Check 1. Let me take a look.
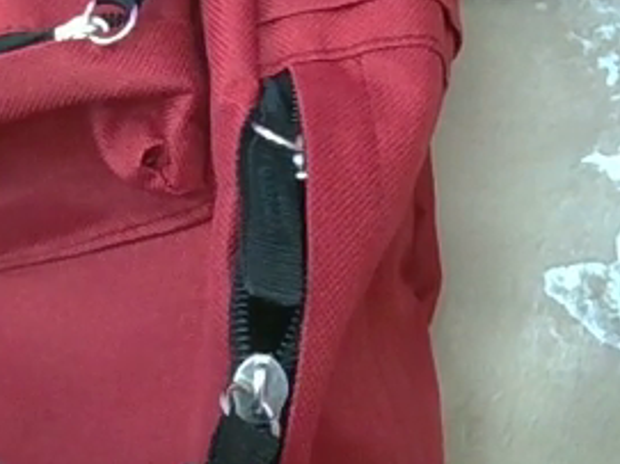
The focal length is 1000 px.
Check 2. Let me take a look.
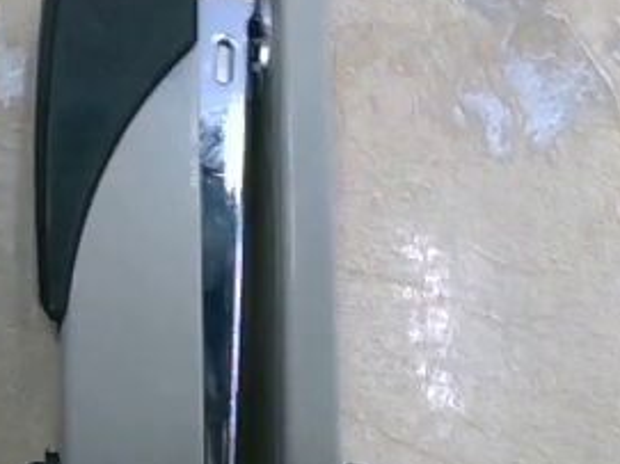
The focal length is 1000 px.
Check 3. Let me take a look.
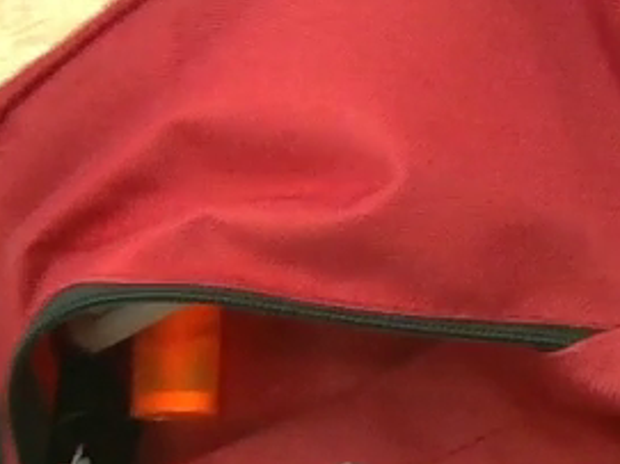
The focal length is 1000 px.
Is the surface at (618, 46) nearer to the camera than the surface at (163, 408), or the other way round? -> the surface at (618, 46)
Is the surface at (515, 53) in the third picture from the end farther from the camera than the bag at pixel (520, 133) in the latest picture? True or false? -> true
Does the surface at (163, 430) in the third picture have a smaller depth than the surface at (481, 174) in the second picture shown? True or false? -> false
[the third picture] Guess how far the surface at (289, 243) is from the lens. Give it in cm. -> approximately 19.7cm
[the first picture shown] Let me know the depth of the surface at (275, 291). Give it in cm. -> approximately 18.8cm
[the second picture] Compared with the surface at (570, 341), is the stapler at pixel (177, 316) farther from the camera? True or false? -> false
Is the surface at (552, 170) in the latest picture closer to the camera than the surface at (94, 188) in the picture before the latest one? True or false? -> false
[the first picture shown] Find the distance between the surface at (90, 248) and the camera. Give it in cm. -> approximately 23.9cm
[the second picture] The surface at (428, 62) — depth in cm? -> approximately 20.0cm
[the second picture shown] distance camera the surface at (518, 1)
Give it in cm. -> approximately 21.0cm
